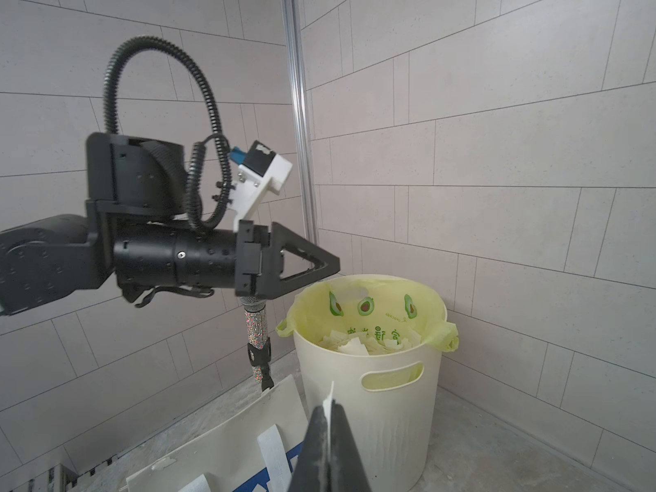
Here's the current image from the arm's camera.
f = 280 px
### the depth at the receipt scrap near (x=328, y=406), in m? Digits only.
0.088

### Compared with the spot at pixel (x=103, y=464), is the spot at pixel (x=9, y=203) farther from the camera?
nope

### The spot at pixel (x=435, y=353) and the receipt scrap near (x=328, y=406): distance, in m? Digits only.
0.339

### Give me the range from the camera to the spot at pixel (x=435, y=353). Report lengths in m. Digits only.
0.378

### How far off is the spot at pixel (x=481, y=224) from whoever took this picture, in m? Digits only.
0.532

### Depth to the spot at pixel (x=77, y=36), please. Report lengths in m. Digits only.
0.521

### Roughly how far is the spot at pixel (x=77, y=36) from the spot at pixel (x=481, y=224) in the actual scene, in m? Digits only.
0.816

### Along the viewing direction, how far away is the spot at pixel (x=112, y=297), in m? Digits only.
0.599

